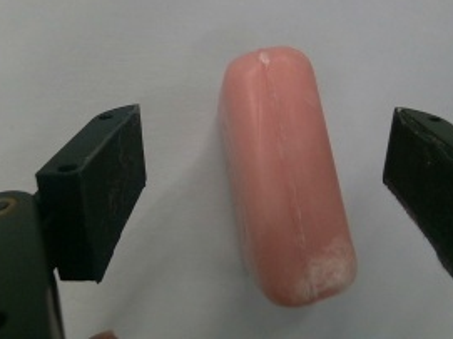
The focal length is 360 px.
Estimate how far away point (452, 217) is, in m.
0.080
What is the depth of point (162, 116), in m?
0.159
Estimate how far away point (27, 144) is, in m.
0.150
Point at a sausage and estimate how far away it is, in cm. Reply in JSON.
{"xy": [288, 176], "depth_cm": 10.5}
